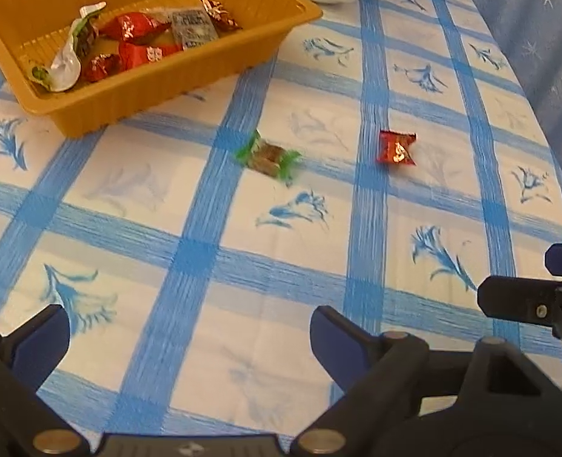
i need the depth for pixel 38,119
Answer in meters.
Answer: 0.330 meters
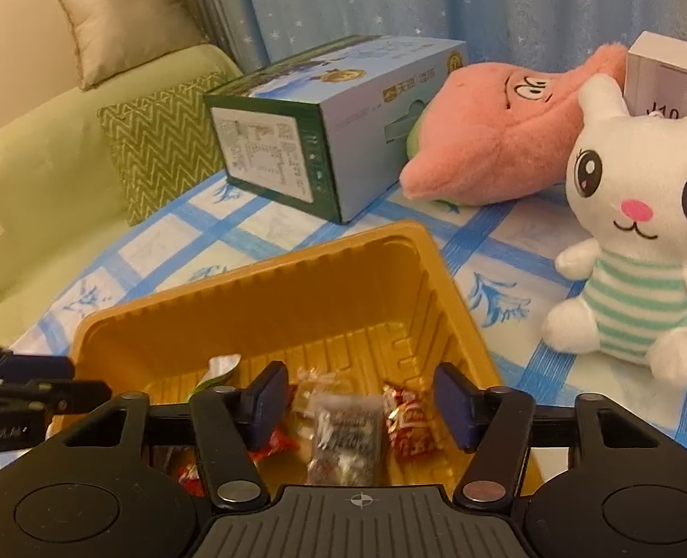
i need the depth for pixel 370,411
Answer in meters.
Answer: 0.232 meters
